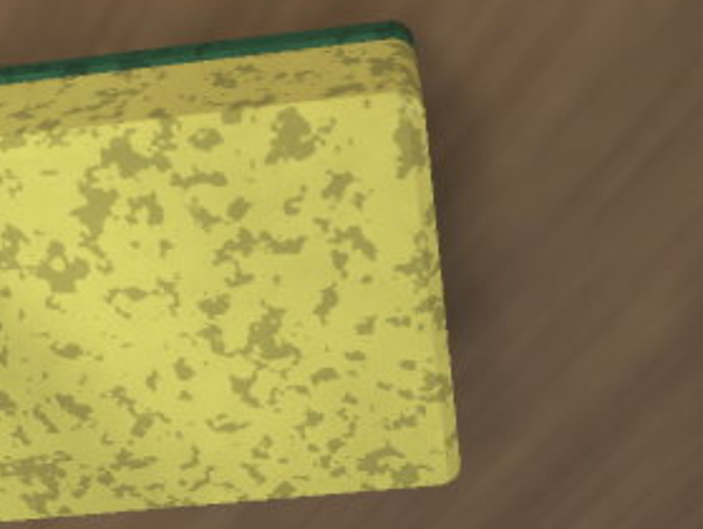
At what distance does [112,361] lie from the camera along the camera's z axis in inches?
5.00

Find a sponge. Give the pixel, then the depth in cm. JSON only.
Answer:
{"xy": [99, 275], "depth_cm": 11.8}

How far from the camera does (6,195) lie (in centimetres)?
11.1

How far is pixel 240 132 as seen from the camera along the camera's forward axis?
0.106 m

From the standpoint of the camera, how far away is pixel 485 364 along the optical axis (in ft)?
0.533
